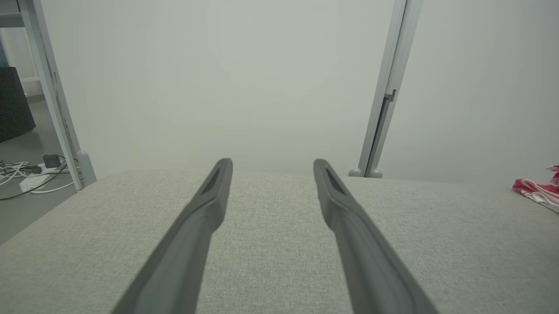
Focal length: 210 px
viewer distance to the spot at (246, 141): 71.4 cm.
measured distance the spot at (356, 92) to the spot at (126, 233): 61.7 cm.
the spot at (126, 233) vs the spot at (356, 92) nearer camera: The spot at (126, 233).
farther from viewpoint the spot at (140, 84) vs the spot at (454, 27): The spot at (140, 84).
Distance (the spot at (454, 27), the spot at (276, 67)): 48.1 cm.
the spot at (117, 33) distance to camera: 59.9 cm.
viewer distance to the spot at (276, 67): 61.3 cm.
